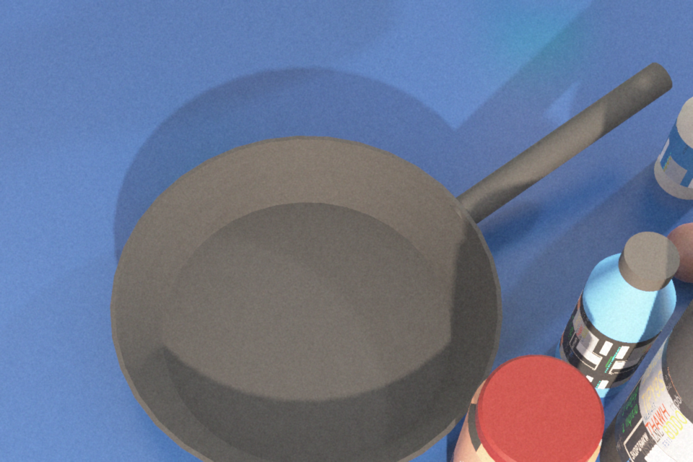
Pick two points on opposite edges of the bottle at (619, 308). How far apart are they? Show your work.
Real size ≈ 4.9 cm
Opposite edges: (584, 286), (659, 333)
Apparent size = √((659 - 584)² + (333 - 286)²) = 89 px
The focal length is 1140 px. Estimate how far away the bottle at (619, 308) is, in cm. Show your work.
Depth = focal length · real size / apparent size = 1140 · 4.9 / 89 = 62.8 cm
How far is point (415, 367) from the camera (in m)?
0.72
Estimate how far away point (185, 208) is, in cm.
74.6
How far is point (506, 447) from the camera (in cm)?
57.0
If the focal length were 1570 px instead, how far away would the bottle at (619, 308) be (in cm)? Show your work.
Depth = focal length · real size / apparent size = 1570 · 4.9 / 89 = 86.4 cm
